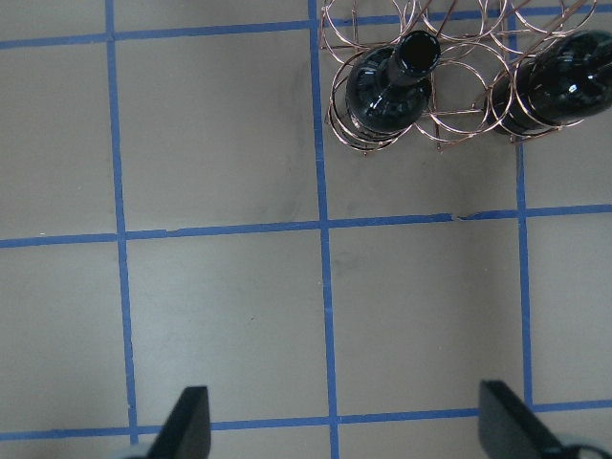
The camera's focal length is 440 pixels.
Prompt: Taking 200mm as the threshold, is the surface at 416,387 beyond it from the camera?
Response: yes

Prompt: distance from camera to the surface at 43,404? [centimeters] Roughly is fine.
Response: 54cm

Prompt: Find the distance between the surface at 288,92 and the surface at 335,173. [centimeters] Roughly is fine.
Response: 11cm

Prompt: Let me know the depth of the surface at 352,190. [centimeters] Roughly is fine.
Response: 53cm

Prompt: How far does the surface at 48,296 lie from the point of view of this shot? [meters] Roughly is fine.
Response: 0.54m

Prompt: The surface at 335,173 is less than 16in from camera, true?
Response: no

